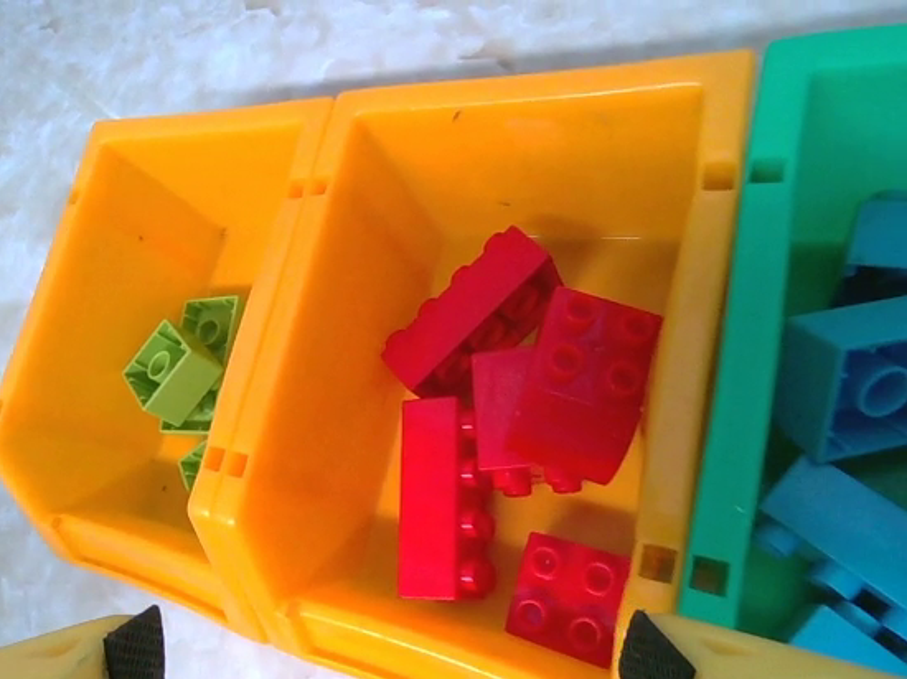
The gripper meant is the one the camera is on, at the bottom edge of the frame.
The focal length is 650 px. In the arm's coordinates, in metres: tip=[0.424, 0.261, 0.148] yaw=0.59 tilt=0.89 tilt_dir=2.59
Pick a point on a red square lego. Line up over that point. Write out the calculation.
Red square lego: pixel (571, 584)
Going straight down, the gripper lands at: (564, 637)
Offset right in the image ≈ 0.004 m
Offset up in the image ≈ 0.015 m
Image right, in the arm's axes = (cos(yaw), sin(yaw)) = (cos(0.59), sin(0.59)) = (0.831, 0.556)
Image up, in the arm's axes = (-sin(yaw), cos(yaw)) = (-0.556, 0.831)
Move = offset right * image right + offset up * image up = 0.004 * (0.831, 0.556) + 0.015 * (-0.556, 0.831) = (-0.005, 0.015) m
Goal = tip + move = (0.424, 0.261) + (-0.005, 0.015) = (0.419, 0.276) m
Distance to move = sqrt((-0.005)^2 + 0.015^2) = 0.016 m
Already lined up (within 0.02 m)? 0.016 < 0.02, so yes
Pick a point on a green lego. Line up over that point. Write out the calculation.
Green lego: pixel (172, 371)
Going straight down, the gripper lands at: (564, 637)
Offset right in the image ≈ -0.141 m
Offset up in the image ≈ 0.100 m
Image right, in the arm's axes = (cos(yaw), sin(yaw)) = (cos(0.59), sin(0.59)) = (0.831, 0.556)
Image up, in the arm's axes = (-sin(yaw), cos(yaw)) = (-0.556, 0.831)
Move = offset right * image right + offset up * image up = -0.141 * (0.831, 0.556) + 0.100 * (-0.556, 0.831) = (-0.173, 0.005) m
Goal = tip + move = (0.424, 0.261) + (-0.173, 0.005) = (0.251, 0.266) m
Distance to move = sqrt((-0.173)^2 + 0.005^2) = 0.173 m
Already lined up (within 0.02 m)? 0.173 >= 0.02, so no
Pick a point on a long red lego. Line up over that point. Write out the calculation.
Long red lego: pixel (493, 300)
Going straight down, the gripper lands at: (564, 637)
Offset right in the image ≈ -0.010 m
Offset up in the image ≈ 0.105 m
Image right, in the arm's axes = (cos(yaw), sin(yaw)) = (cos(0.59), sin(0.59)) = (0.831, 0.556)
Image up, in the arm's axes = (-sin(yaw), cos(yaw)) = (-0.556, 0.831)
Move = offset right * image right + offset up * image up = -0.010 * (0.831, 0.556) + 0.105 * (-0.556, 0.831) = (-0.067, 0.082) m
Goal = tip + move = (0.424, 0.261) + (-0.067, 0.082) = (0.357, 0.343) m
Distance to move = sqrt((-0.067)^2 + 0.082^2) = 0.106 m
Already lined up (within 0.02 m)? 0.106 >= 0.02, so no
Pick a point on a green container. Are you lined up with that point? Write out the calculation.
Green container: pixel (831, 144)
Going straight down, the gripper lands at: (564, 637)
Offset right in the image ≈ 0.085 m
Offset up in the image ≈ 0.115 m
Image right, in the arm's axes = (cos(yaw), sin(yaw)) = (cos(0.59), sin(0.59)) = (0.831, 0.556)
Image up, in the arm's axes = (-sin(yaw), cos(yaw)) = (-0.556, 0.831)
Move = offset right * image right + offset up * image up = 0.085 * (0.831, 0.556) + 0.115 * (-0.556, 0.831) = (0.007, 0.143) m
Goal = tip + move = (0.424, 0.261) + (0.007, 0.143) = (0.431, 0.404) m
Distance to move = sqrt(0.007^2 + 0.143^2) = 0.143 m
Lined up (within 0.02 m)? 0.143 >= 0.02, so no
